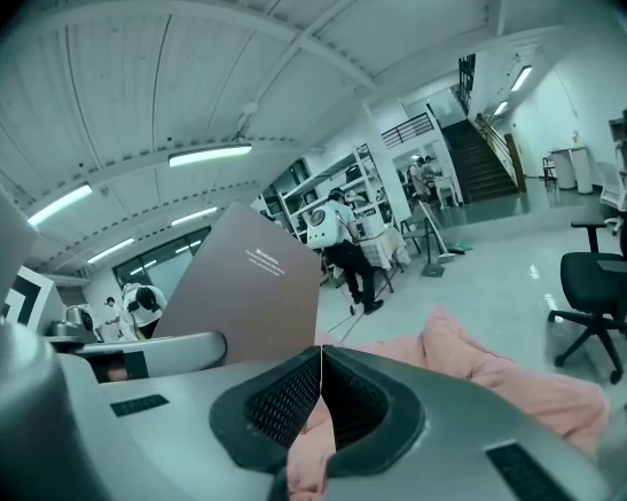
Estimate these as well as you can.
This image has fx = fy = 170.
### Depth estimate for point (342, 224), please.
1.6 meters from the camera.

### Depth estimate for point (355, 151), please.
2.3 meters from the camera.

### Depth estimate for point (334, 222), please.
1.5 meters from the camera.

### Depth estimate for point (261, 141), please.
2.8 meters from the camera.

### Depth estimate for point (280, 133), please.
2.9 meters from the camera.

